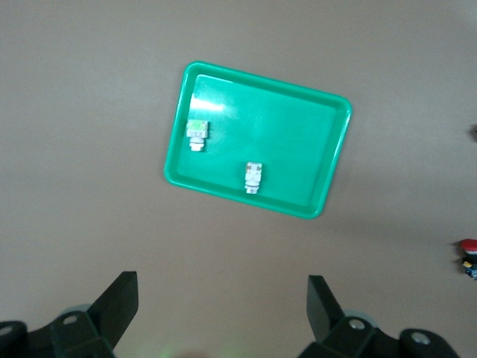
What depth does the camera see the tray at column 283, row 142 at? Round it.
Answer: About 60 cm
